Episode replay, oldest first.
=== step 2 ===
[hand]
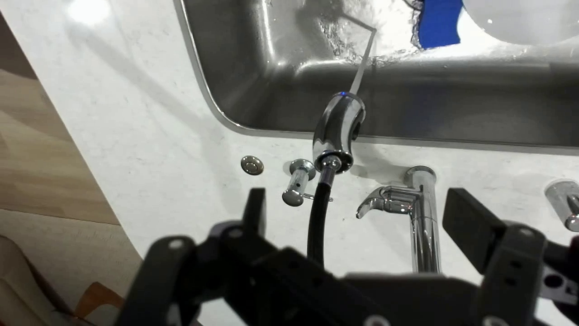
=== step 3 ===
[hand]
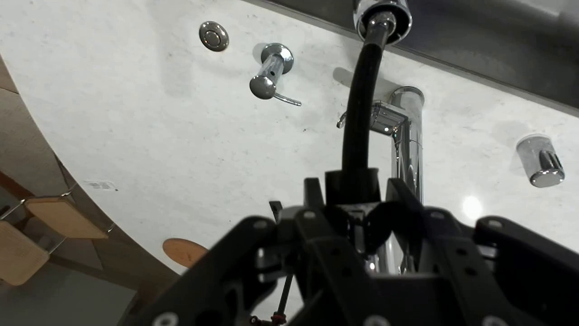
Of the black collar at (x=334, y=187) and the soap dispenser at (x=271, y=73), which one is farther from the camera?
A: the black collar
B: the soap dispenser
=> B
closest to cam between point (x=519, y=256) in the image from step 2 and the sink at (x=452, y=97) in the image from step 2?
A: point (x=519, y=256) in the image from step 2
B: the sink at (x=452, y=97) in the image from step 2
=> A
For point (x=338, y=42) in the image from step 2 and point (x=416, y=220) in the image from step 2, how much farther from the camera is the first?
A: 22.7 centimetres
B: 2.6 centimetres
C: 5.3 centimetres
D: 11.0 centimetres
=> A
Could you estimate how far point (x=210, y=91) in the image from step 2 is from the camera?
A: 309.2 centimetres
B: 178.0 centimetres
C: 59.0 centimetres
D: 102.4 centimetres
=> C
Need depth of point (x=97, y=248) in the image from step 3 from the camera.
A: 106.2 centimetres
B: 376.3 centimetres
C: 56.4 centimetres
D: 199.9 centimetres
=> B
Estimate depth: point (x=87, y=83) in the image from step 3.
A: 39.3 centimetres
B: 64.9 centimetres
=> B
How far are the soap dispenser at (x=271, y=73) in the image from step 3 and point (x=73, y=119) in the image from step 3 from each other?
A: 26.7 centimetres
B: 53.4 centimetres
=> B
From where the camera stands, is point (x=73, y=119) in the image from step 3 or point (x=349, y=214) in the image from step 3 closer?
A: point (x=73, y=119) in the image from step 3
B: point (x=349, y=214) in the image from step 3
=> B
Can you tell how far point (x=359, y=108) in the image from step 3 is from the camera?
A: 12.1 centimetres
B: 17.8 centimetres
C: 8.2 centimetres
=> B
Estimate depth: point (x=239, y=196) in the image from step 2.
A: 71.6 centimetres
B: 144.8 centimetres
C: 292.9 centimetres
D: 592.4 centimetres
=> A
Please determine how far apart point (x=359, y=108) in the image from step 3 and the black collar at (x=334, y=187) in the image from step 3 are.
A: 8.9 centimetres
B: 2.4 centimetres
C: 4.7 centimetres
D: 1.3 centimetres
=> C
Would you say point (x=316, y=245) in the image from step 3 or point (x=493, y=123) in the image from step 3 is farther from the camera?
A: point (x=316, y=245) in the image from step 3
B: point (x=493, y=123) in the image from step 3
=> B
